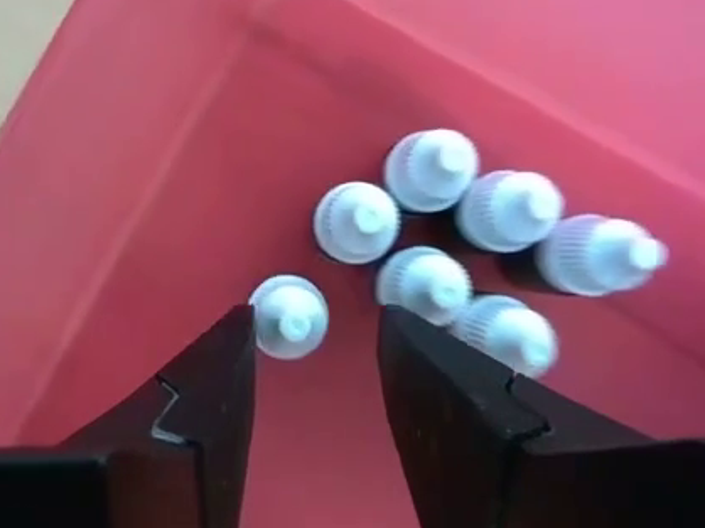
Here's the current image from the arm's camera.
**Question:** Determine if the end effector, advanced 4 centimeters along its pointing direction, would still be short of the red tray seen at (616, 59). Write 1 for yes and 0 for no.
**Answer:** 1

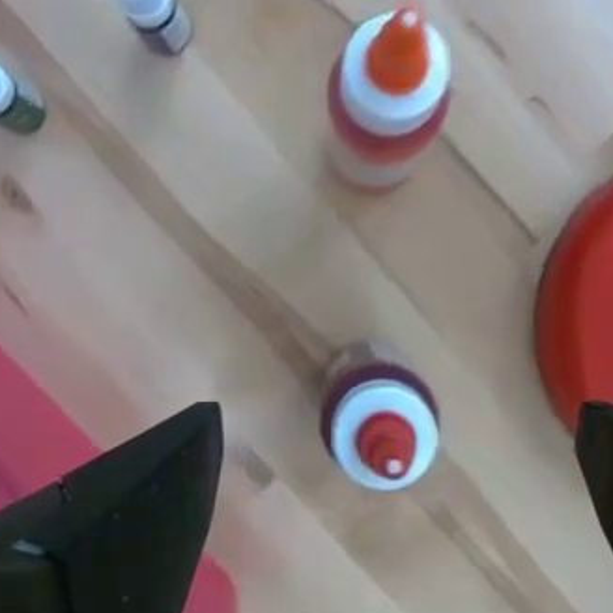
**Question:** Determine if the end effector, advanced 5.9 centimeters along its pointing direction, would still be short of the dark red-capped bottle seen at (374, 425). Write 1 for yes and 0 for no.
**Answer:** 0

